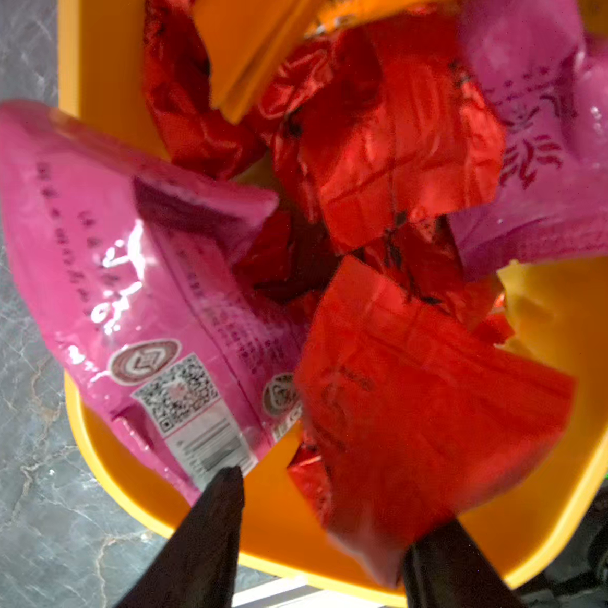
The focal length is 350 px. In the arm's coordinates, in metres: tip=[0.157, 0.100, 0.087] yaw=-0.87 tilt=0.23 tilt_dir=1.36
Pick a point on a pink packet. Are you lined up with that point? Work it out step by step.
Pink packet: pixel (127, 235)
Where the gripper would land: (340, 353)
Gap right in the image ~ -0.035 m
Gap up in the image ~ 0.066 m
Image right, in the arm's axes = (cos(yaw), sin(yaw)) = (cos(-0.87), sin(-0.87)) = (0.645, -0.764)
Image up, in the arm's axes = (-sin(yaw), cos(yaw)) = (0.764, 0.645)
Move = gap right * image right + gap up * image up = -0.035 * (0.645, -0.764) + 0.066 * (0.764, 0.645) = (0.028, 0.069) m
New position = tip + move = (0.157, 0.100) + (0.028, 0.069) = (0.185, 0.169) m
Length of the move = sqrt(0.028**2 + 0.069**2) = 0.074 m
Lined up (within 0.02 m)? 0.074 >= 0.02, so no
